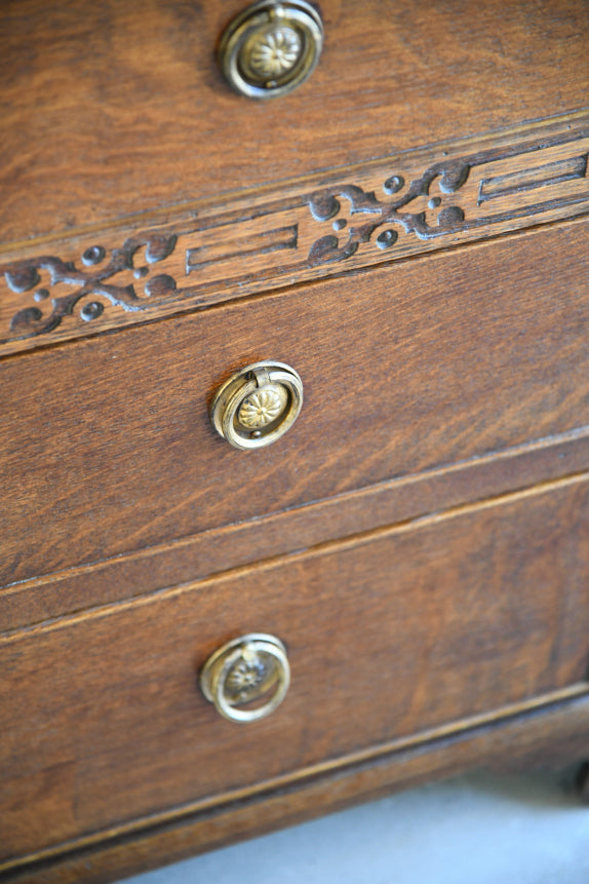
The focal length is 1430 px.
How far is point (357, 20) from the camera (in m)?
0.61
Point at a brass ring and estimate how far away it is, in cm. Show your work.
Location: (258, 405)
Opposite edges: (220, 434), (297, 373)
Apparent size = sqrt((297 - 220)**2 + (434 - 373)**2) = 98 px
Actual size ~ 4.8 cm
Depth = focal length * actual size / apparent size = 1430 * 4.8 / 98 = 70.0 cm
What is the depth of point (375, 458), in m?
0.76
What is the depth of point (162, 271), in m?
0.65
